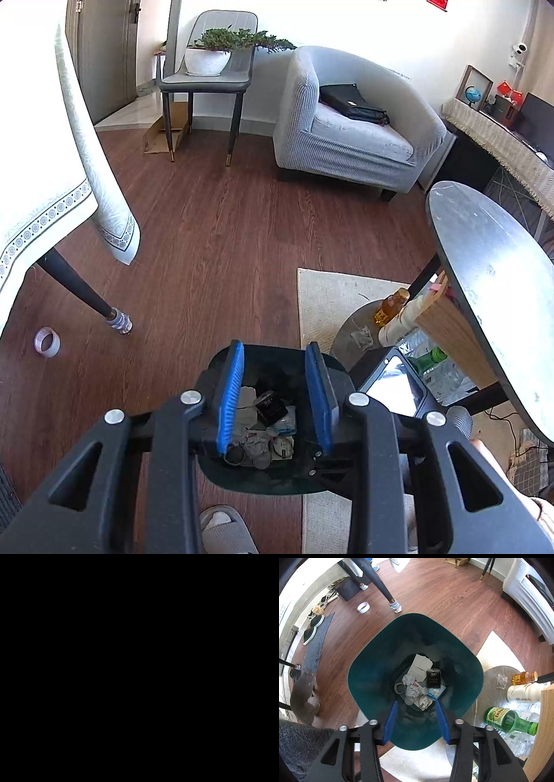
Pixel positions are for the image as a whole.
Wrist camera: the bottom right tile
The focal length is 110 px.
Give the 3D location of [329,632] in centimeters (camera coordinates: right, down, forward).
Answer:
(-69.0, -32.8, 58.2)

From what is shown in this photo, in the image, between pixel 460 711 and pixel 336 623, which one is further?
pixel 336 623

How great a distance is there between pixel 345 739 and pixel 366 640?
1.859 ft

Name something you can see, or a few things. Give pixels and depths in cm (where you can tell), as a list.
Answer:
- green bottle (509, 721)
- black tissue pack (433, 678): 38.9 cm
- dark green bin (368, 668): 24.5 cm
- grey cat (302, 695)
- table leg (385, 592): 37.7 cm
- white round lid (424, 701): 42.5 cm

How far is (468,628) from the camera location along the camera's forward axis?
1.556 feet

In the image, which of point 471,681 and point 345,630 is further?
point 345,630

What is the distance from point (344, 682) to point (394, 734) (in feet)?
1.582

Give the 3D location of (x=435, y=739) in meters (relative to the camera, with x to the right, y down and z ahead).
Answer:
(0.033, 0.112, 0.156)

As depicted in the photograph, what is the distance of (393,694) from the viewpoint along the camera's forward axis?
0.428 meters

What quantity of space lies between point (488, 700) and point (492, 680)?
0.073 m

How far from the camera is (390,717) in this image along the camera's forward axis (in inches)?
3.41

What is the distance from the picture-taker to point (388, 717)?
0.085 metres

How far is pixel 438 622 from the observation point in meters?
0.495

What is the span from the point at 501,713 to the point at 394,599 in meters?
0.657

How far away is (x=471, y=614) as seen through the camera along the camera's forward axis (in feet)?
1.600

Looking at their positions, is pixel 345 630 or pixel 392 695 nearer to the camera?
pixel 392 695

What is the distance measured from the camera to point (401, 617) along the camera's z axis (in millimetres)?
194

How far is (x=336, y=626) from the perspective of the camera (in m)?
0.582
